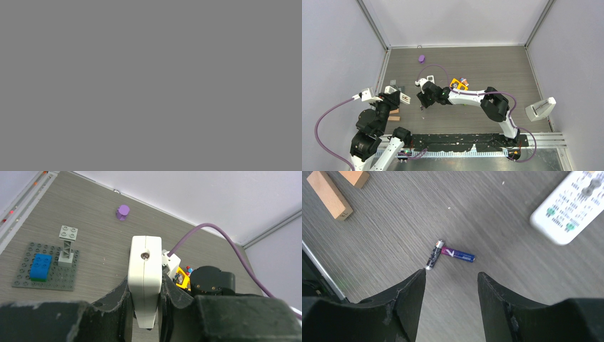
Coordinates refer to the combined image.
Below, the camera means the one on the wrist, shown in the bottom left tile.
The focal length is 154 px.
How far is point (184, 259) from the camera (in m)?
0.681
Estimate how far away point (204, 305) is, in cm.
3.7
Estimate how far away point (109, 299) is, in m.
0.083
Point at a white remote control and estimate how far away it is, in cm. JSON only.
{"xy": [145, 274], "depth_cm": 8.8}
